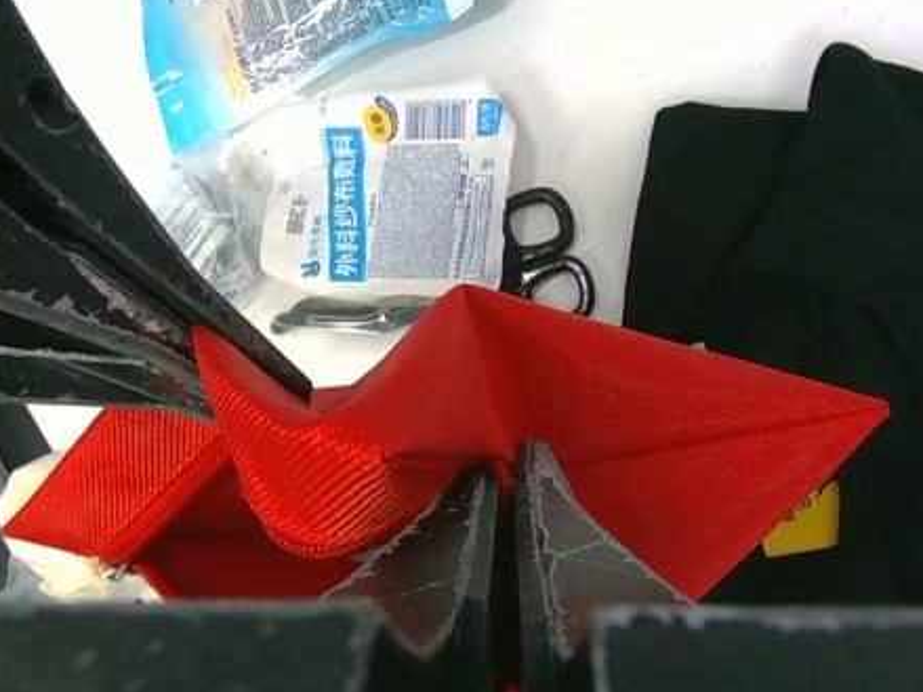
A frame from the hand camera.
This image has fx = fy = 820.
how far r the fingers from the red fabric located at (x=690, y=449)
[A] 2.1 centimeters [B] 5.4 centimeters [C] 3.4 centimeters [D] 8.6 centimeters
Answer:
C
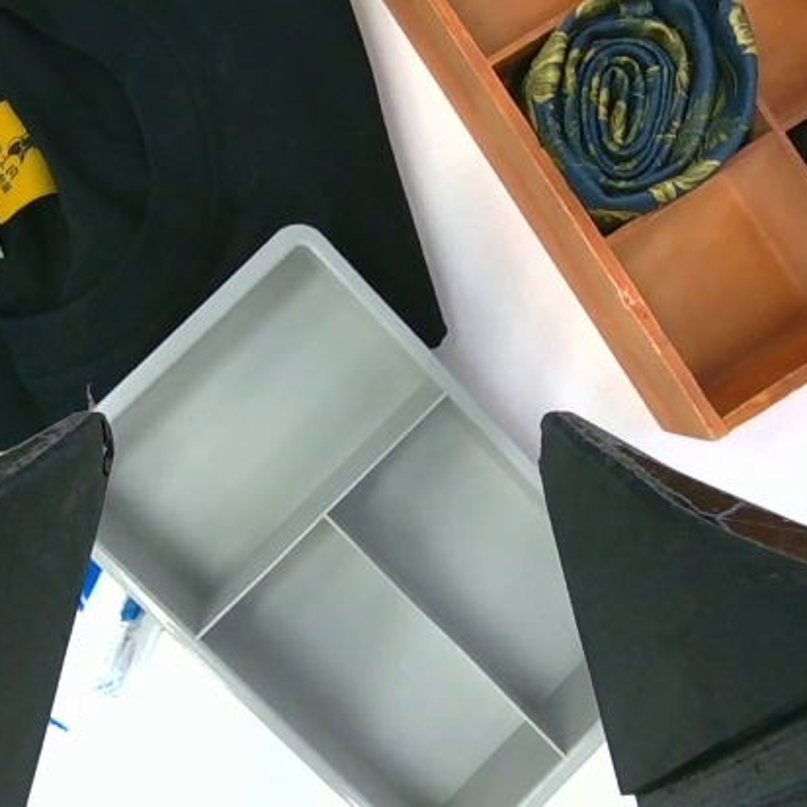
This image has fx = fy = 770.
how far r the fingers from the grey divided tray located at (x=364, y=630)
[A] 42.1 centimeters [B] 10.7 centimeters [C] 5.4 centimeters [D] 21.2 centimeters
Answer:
D
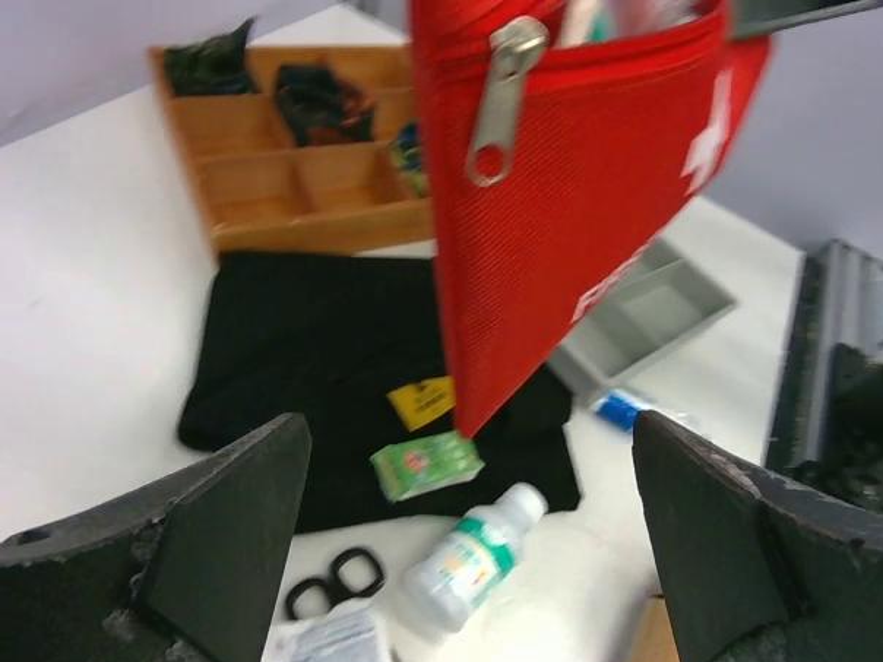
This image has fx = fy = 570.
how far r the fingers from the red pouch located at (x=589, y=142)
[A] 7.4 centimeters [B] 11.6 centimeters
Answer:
A
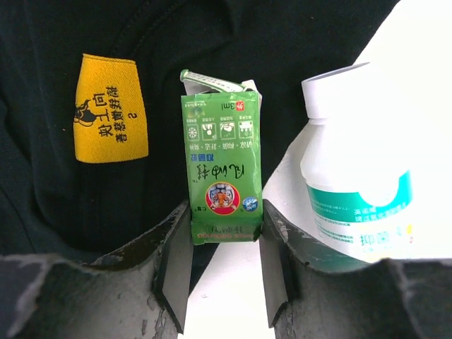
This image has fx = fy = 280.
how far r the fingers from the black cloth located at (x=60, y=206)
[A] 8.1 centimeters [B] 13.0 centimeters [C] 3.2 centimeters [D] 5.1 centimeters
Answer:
A
